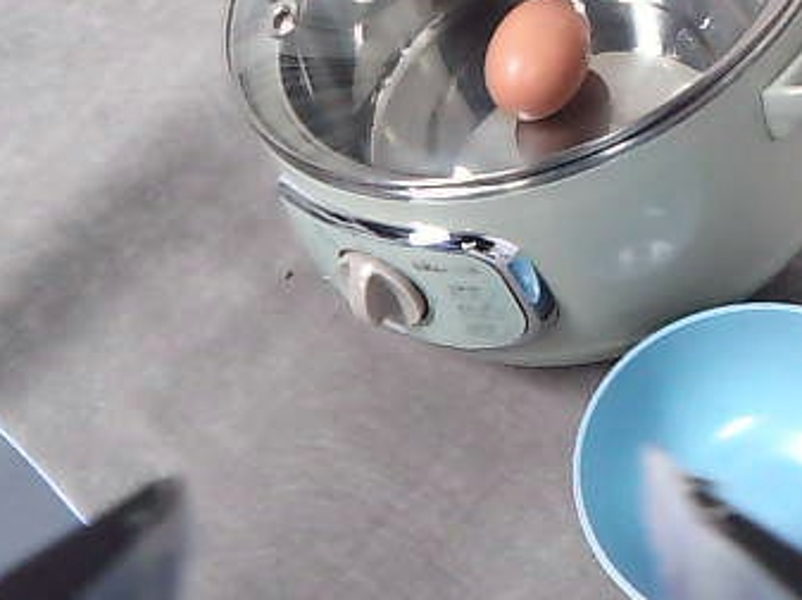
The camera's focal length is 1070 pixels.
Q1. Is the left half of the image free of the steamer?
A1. yes

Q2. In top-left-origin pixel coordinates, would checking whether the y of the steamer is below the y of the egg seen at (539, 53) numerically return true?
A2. no

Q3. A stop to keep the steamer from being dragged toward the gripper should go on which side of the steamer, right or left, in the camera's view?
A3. left

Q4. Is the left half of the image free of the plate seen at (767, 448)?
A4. yes

